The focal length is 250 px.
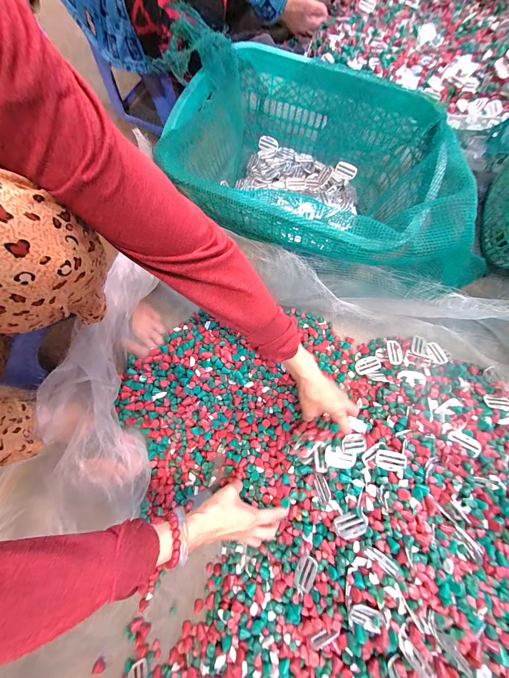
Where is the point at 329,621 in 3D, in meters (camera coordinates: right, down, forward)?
(0.103, 0.388, 0.337)

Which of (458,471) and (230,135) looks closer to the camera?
(458,471)

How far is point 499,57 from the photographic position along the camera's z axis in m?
0.61

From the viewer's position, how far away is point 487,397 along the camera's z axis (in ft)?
1.45

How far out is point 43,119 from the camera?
12.8 centimetres

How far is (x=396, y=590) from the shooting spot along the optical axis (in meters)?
0.32

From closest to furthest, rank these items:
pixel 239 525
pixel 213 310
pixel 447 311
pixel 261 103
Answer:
pixel 213 310, pixel 239 525, pixel 447 311, pixel 261 103

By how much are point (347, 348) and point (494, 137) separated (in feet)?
1.99

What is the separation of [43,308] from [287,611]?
50.1 cm

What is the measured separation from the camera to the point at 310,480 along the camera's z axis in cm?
40.0

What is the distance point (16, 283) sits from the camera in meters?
0.14

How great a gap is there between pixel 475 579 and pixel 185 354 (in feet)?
1.76

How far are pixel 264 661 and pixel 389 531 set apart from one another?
252 millimetres

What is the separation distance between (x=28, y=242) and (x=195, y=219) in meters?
0.13

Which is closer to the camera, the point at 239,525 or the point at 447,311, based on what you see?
the point at 239,525

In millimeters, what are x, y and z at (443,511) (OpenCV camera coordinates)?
(275, 251, 357)

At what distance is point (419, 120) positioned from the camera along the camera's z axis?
18.03 inches

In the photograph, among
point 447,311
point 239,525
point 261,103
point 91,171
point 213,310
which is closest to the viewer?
point 91,171

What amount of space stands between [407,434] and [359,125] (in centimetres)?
60.5

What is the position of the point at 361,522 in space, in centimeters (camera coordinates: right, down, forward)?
(15.4, 26.6, 35.4)

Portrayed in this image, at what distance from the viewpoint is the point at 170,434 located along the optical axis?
447 mm

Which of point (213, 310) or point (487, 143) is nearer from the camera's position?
point (213, 310)

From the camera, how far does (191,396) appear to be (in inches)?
17.86
